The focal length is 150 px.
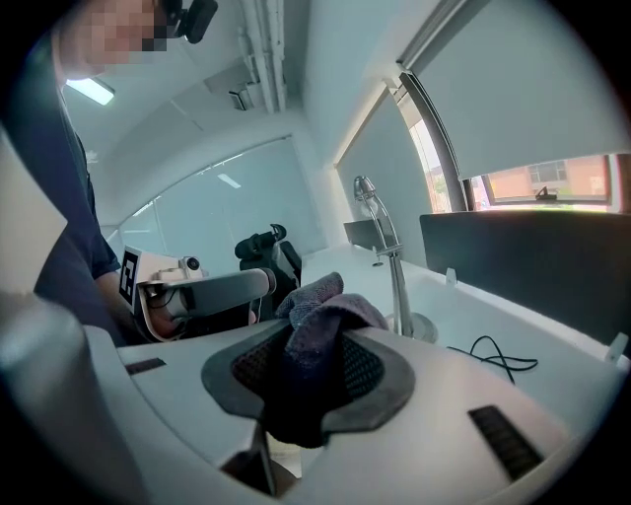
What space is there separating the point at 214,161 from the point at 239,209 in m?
0.842

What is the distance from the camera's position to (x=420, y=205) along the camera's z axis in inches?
27.34

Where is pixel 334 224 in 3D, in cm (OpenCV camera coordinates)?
(28.0, -34.0, 198.9)

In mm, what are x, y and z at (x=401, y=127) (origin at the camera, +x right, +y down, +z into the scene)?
(464, -645, 588)

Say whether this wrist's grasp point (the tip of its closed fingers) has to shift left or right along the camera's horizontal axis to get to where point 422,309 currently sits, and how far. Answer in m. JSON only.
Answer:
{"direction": "right", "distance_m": 0.349}

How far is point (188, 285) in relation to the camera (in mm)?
107

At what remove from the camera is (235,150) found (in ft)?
5.638

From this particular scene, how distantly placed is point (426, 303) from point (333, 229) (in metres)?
1.657

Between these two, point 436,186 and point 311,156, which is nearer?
point 436,186

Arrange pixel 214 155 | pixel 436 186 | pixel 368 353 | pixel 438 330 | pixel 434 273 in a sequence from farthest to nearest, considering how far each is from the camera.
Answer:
pixel 214 155 > pixel 436 186 > pixel 434 273 > pixel 438 330 > pixel 368 353

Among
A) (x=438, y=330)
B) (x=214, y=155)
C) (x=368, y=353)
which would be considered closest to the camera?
(x=368, y=353)

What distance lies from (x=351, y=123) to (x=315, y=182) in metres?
1.006

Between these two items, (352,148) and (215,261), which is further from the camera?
(215,261)

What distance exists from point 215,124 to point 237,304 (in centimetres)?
283.0

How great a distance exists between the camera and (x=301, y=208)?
193.1 cm

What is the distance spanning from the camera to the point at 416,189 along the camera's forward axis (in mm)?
683

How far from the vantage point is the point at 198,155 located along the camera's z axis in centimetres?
165.9

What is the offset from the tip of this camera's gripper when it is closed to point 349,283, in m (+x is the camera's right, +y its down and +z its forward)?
(0.193, 0.126, 0.651)

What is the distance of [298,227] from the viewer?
196.0cm

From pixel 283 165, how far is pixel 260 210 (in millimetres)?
687

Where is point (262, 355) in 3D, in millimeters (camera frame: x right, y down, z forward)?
(-29, 59, 70)

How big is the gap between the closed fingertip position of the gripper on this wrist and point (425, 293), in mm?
543

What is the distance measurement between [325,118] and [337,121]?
0.957 feet

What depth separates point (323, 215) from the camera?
6.434ft

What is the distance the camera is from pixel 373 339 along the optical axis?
7.3 cm

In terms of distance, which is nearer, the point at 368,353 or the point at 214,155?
the point at 368,353

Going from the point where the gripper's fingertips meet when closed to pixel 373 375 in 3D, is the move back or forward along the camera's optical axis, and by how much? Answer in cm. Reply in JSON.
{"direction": "back", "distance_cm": 5.0}
